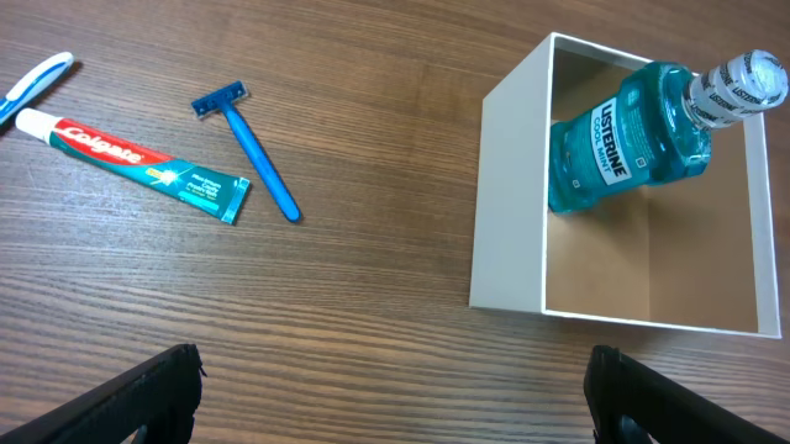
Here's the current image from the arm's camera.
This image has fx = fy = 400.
Prompt: Would a hand coming straight in from the right edge of the frame pass the toothpaste tube's horizontal position before reaching the Listerine bottle located at (635, 143)'s?
Response: no

Prompt: Which direction, left or right in the image, do you nudge the Listerine bottle located at (635, 143) to move it farther from the toothpaste tube?
Response: right

